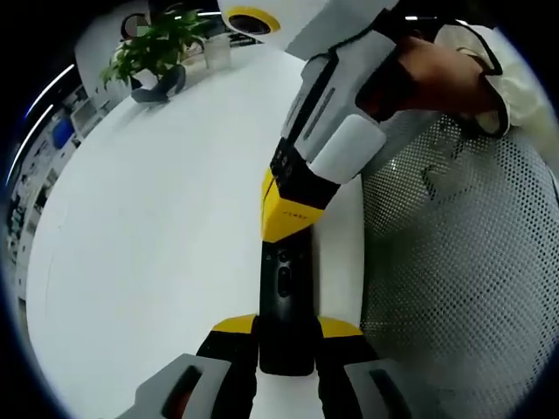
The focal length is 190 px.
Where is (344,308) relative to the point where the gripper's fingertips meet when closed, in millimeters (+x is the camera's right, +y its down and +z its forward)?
(46, 15, 3)

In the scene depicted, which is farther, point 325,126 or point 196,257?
point 196,257

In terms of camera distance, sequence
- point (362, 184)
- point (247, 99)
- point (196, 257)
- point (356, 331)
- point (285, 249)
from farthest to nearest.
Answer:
1. point (247, 99)
2. point (362, 184)
3. point (196, 257)
4. point (285, 249)
5. point (356, 331)

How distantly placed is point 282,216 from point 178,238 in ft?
0.386

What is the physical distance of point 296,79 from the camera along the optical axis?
34.4 cm

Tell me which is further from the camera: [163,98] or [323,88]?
[163,98]

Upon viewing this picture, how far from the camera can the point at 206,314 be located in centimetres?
12.4

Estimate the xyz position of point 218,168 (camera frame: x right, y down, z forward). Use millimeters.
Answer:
(-80, -64, 195)

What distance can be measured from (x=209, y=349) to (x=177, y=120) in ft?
1.205

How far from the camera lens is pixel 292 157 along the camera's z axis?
3.33 inches

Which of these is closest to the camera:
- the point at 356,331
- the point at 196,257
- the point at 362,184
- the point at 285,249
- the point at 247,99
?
the point at 356,331

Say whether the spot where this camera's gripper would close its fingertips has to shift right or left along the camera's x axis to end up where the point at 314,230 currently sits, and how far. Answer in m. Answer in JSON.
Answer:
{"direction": "right", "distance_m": 0.024}

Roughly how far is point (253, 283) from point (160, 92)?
0.516 meters

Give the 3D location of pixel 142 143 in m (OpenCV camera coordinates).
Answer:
(-0.272, -0.149, 0.239)

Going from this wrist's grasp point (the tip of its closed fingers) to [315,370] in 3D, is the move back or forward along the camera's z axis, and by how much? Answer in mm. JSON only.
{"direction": "back", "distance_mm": 22}

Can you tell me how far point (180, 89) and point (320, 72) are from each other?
0.532 m

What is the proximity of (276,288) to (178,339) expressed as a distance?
0.101 meters

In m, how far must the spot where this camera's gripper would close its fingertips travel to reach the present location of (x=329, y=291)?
0.036

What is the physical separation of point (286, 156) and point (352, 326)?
99mm

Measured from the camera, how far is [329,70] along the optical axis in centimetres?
7.4

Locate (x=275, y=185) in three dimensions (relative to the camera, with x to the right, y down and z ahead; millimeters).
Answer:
(-7, -20, 97)

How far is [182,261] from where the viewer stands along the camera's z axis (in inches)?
5.66

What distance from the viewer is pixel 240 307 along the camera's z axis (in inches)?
5.04

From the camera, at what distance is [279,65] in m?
0.428

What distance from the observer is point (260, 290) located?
113mm

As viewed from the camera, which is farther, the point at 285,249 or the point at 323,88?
the point at 285,249

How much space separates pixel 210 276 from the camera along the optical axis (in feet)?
0.456
